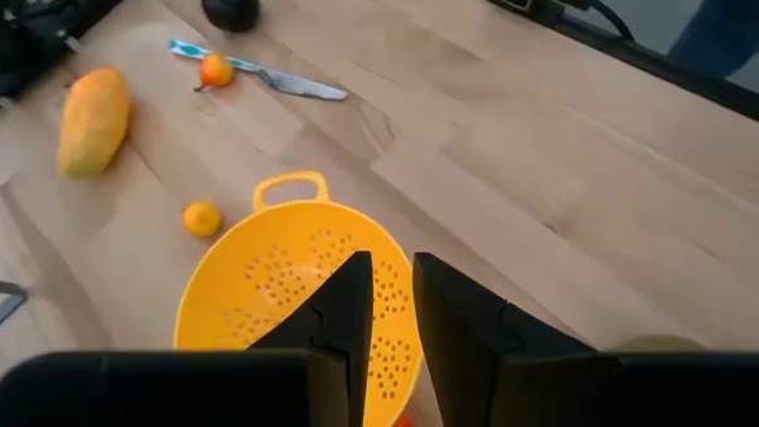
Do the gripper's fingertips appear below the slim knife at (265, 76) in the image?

yes

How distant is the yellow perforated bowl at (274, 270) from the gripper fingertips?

about 7.8 in

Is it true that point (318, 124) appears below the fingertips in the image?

no

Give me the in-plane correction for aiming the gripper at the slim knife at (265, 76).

left: 4.0 in, up: 1.3 in

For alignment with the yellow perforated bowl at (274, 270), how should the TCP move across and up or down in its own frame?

left: 2.7 in, down: 3.6 in

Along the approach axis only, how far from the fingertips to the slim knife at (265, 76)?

about 12.9 in

